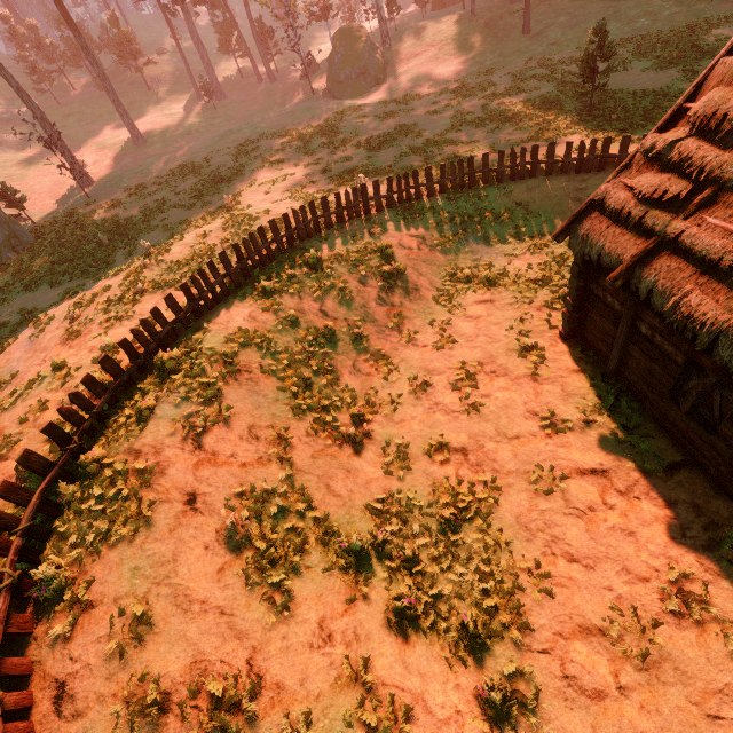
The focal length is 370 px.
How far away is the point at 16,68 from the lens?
210ft

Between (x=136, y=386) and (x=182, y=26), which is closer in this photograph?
(x=136, y=386)

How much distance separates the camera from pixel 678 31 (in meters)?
24.3

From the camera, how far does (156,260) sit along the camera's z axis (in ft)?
48.6

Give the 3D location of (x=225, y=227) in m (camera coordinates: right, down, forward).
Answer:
(-6.21, -6.11, 16.09)

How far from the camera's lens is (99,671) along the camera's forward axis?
5.36 meters

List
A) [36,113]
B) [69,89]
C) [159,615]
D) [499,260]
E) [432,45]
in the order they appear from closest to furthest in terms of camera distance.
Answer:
1. [159,615]
2. [499,260]
3. [36,113]
4. [432,45]
5. [69,89]

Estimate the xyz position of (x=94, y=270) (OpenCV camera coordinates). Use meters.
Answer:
(-14.75, -5.19, 19.88)

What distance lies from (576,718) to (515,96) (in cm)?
3017

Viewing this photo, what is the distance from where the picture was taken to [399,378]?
11.3m

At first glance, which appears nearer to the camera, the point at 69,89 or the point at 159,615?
the point at 159,615

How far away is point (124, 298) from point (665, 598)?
54.5ft

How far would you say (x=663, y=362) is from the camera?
25.2 ft

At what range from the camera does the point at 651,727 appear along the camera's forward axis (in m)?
5.38

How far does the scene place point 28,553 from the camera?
6.34 meters

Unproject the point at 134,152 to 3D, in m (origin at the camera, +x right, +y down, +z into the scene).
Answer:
(-24.98, -23.00, 39.47)

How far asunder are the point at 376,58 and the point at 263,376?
40.3 m

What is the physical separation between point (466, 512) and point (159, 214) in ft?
85.5

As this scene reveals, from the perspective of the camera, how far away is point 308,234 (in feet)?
48.3

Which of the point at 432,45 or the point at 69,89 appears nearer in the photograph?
the point at 432,45

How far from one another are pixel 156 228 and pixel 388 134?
1684cm

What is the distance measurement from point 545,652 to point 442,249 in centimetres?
1308

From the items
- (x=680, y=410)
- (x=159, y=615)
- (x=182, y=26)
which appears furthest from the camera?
(x=182, y=26)
